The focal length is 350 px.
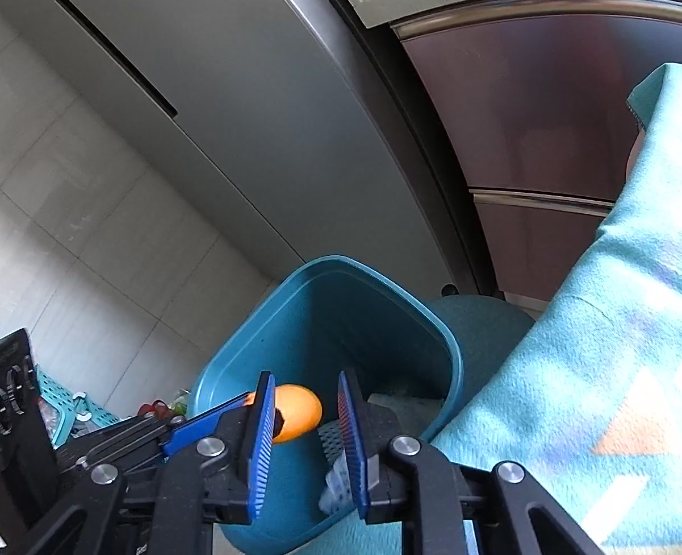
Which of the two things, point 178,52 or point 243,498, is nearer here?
point 243,498

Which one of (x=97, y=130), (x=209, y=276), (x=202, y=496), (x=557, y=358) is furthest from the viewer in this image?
(x=209, y=276)

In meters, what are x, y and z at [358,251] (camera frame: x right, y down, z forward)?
(0.041, -0.061, 0.825)

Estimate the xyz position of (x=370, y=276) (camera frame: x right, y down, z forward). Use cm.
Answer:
(2.1, -0.1, 24.6)

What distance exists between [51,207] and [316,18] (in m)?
1.021

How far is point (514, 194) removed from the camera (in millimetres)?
540

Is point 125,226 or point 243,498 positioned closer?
point 243,498

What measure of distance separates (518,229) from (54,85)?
1.391 m

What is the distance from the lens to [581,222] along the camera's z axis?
0.479 m

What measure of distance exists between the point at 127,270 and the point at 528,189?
3.918 feet

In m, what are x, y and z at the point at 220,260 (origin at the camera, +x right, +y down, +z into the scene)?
(-0.470, -0.071, 1.312)

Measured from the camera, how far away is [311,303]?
0.310 metres

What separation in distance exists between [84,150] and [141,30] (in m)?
0.631

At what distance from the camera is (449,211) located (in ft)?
2.077

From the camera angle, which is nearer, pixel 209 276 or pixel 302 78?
pixel 302 78

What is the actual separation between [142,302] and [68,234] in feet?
1.226

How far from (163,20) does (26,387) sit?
0.604m

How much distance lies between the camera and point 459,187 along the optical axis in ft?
2.048

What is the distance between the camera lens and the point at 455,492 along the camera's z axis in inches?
2.45

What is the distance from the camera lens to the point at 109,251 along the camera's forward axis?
0.999 metres

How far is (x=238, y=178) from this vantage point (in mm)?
816

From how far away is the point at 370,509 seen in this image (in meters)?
0.065

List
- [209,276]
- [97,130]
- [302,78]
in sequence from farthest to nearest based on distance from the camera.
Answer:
1. [209,276]
2. [97,130]
3. [302,78]
